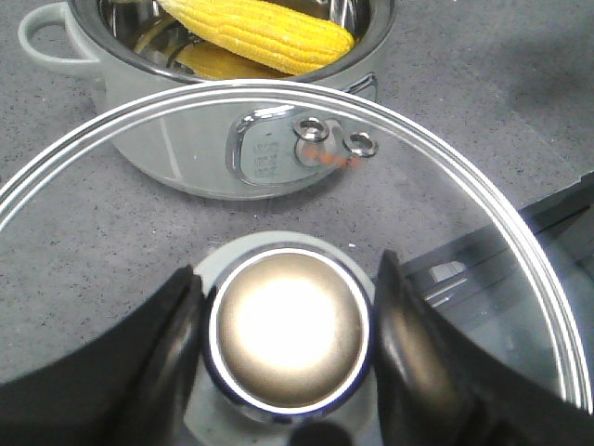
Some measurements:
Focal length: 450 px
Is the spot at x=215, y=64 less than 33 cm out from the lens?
No
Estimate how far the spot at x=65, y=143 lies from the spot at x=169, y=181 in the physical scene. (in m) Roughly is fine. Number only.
0.18
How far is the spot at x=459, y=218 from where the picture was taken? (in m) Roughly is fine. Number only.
0.40
